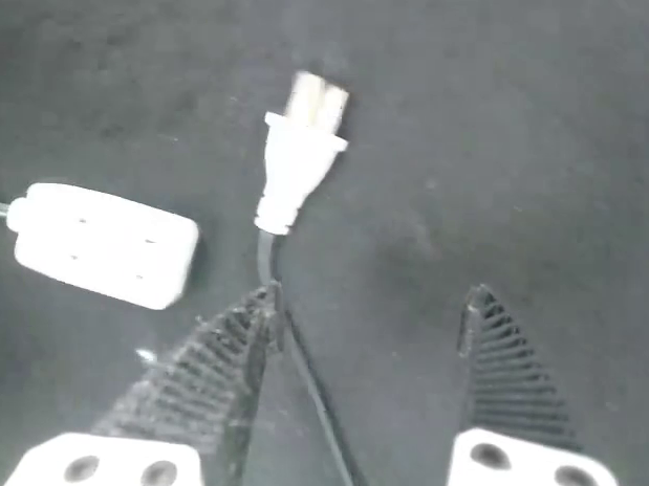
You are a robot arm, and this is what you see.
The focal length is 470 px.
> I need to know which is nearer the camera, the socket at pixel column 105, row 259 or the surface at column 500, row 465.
Should be the surface at column 500, row 465.
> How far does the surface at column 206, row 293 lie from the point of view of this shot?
Depth: 6.6 in.
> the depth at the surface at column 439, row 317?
6.9 in.
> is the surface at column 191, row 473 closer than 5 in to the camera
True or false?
True.
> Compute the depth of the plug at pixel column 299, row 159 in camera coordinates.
Depth: 6.4 in.
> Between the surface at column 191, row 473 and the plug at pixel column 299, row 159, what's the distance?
Roughly 4.3 in in a straight line.
